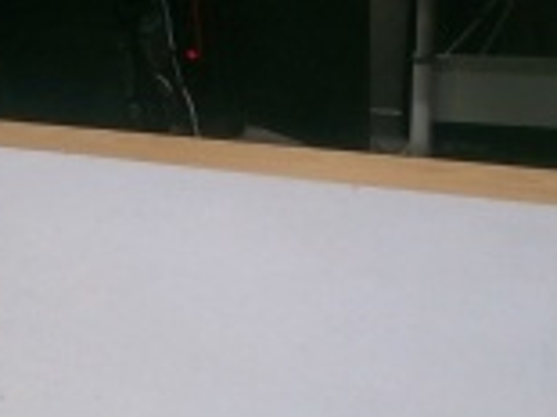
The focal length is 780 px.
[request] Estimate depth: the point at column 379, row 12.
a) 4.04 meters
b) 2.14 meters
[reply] b)
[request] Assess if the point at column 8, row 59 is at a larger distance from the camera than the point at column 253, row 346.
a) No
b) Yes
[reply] b)
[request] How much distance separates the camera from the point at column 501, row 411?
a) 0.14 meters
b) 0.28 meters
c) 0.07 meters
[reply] b)
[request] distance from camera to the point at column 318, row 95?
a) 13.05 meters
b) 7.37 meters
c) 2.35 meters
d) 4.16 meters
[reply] c)
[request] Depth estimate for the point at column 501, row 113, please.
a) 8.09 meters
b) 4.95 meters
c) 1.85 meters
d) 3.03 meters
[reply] c)
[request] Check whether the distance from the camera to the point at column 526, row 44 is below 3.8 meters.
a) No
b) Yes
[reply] b)
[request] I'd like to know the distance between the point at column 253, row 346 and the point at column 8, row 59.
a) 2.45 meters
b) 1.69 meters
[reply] b)
